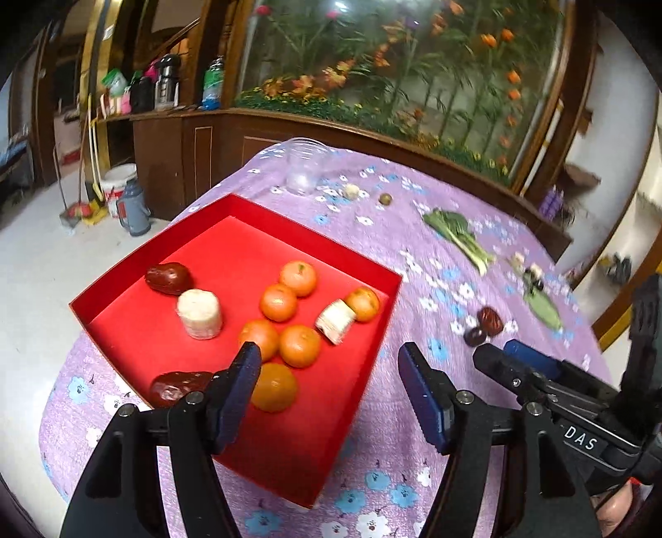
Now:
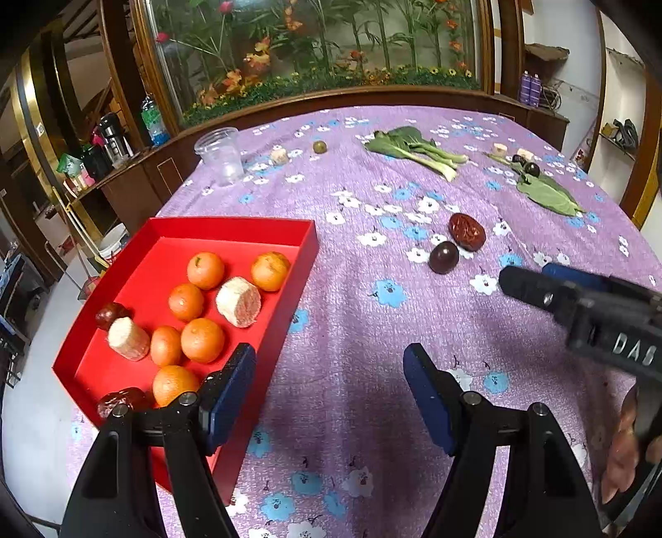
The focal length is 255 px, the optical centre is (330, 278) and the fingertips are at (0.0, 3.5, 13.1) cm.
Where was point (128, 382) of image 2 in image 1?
[182, 359]
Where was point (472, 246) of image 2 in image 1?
[492, 333]
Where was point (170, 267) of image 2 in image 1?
[244, 254]
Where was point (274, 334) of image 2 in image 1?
[369, 360]
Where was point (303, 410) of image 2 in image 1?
[379, 422]
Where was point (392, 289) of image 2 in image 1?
[441, 347]
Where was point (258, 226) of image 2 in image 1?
[351, 258]
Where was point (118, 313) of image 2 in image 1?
[184, 279]
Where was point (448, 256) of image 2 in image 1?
[479, 337]
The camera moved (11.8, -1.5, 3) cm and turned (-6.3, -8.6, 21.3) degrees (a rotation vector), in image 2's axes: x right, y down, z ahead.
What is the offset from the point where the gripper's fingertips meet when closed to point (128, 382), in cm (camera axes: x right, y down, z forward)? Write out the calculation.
In image 1: (182, 359)
Lens distortion: too large to triangulate
Estimated depth ≈ 15.9 cm
Right of the camera ≈ -17.9 cm
Down from the camera ≈ 9.2 cm
From the fingertips = (right, down, depth) − fingertips = (-17.9, 9.2, 15.9) − (0.0, 3.5, 13.1) = (-17.9, 5.7, 2.8) cm
Between the fingers? no
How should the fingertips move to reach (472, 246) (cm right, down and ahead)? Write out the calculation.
In image 1: (492, 333)
Lens distortion: too large to triangulate
Estimated depth ≈ 20.3 cm
Right of the camera ≈ 12.9 cm
Down from the camera ≈ -2.9 cm
From the fingertips = (right, down, depth) − fingertips = (12.9, -2.9, 20.3) − (0.0, 3.5, 13.1) = (12.9, -6.4, 7.2) cm
Between the fingers? no
